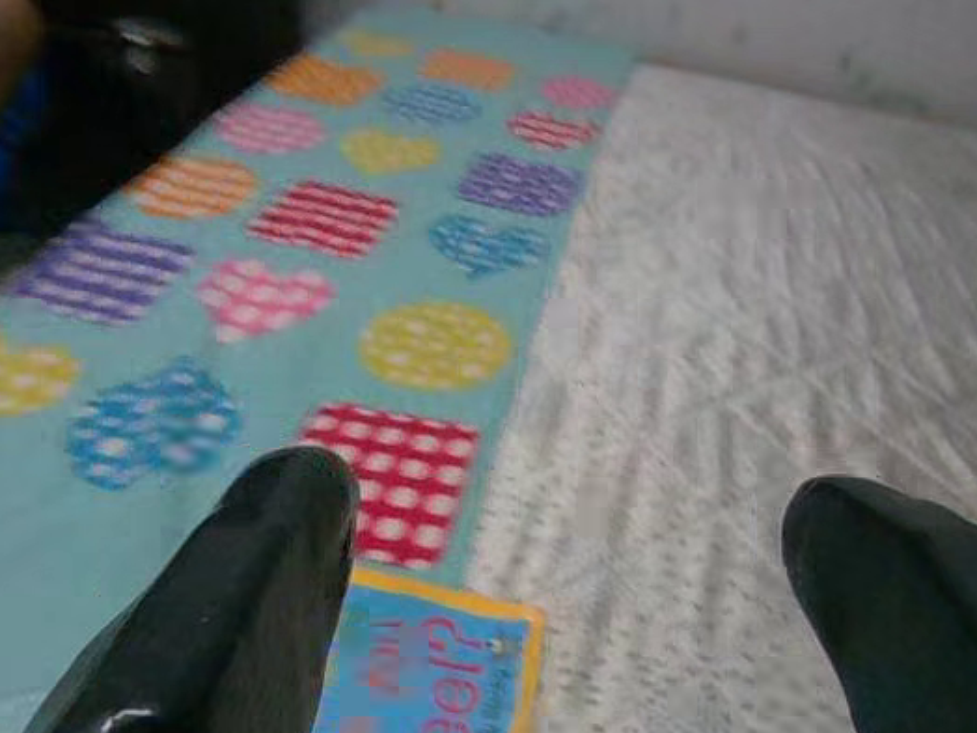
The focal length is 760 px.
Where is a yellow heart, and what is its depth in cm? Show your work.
Pixel: (375, 150)
Edges: (344, 152), (439, 152)
Size in the image = 439 − 344 = 95 px
Physical size ≈ 11.6 cm
Depth = focal length × physical size ÷ size in the image = 760 × 11.6 ÷ 95 = 92.8 cm
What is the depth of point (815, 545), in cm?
9.8
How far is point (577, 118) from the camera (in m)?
1.079
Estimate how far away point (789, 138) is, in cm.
113.9
